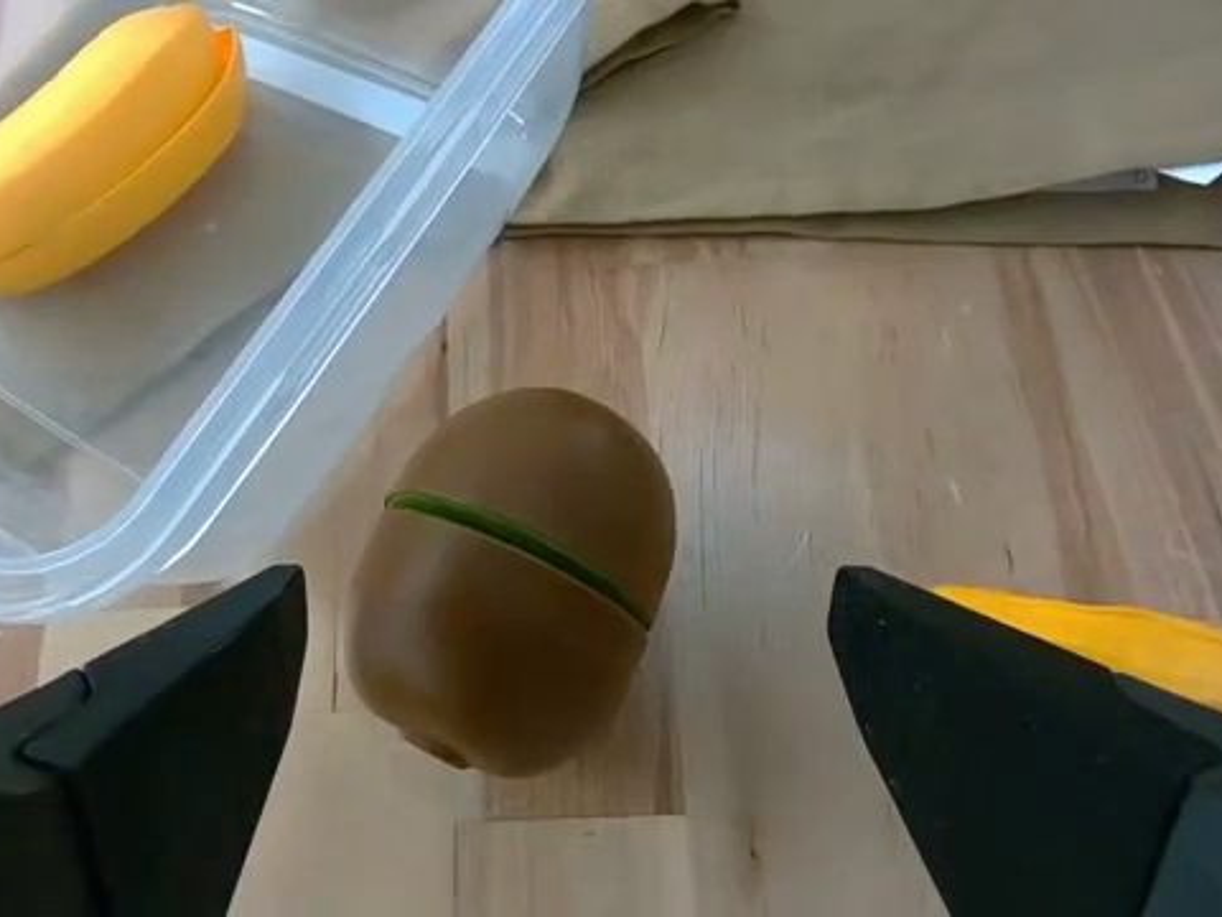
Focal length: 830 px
If the camera rolled a full turn around its lens axis, which side of the image would the yellow banana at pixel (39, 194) be on, left or right?
(A) left
(B) right
Answer: A
Which way should I slide the picture under the crop box to centre the yellow banana, right or left?
(A) right
(B) left
Answer: A
Would the brown kiwi-like ball have a smaller row number than the yellow banana in an image array where row 0 is the top?
(A) yes
(B) no
Answer: B
